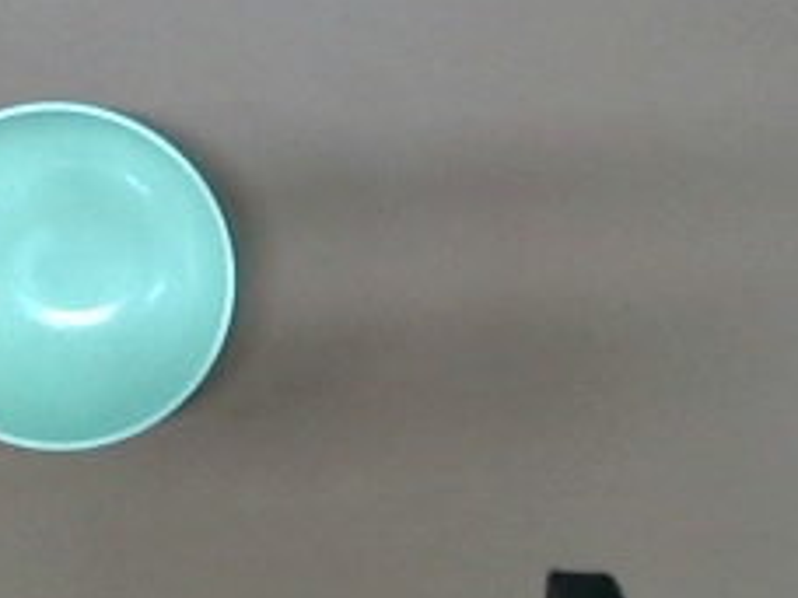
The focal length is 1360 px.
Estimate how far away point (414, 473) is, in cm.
57.5
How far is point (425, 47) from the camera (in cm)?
55.5
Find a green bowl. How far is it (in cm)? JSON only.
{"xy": [54, 250], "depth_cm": 55.7}
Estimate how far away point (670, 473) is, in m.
0.573
